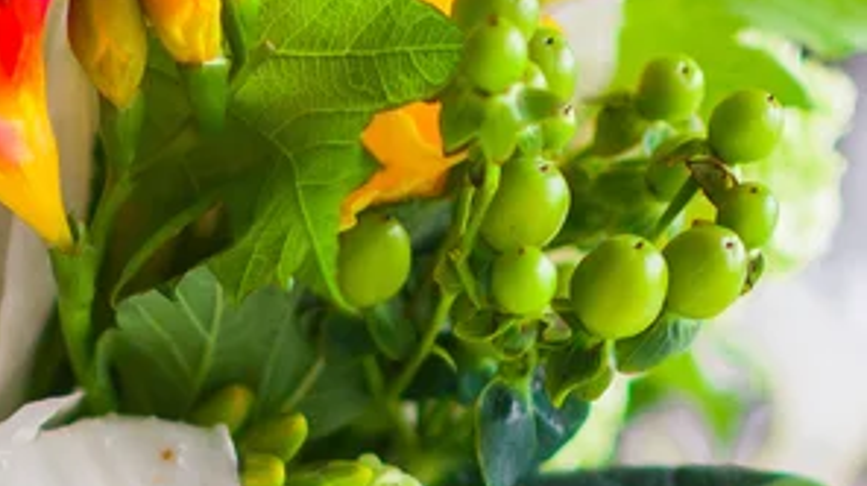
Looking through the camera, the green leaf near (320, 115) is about 552 millimetres away.
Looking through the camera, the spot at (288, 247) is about 554 millimetres away.
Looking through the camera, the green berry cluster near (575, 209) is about 588 millimetres away.
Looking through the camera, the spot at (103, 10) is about 539 millimetres away.
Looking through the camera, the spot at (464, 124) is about 542 millimetres away.
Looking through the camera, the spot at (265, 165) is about 562 millimetres away.
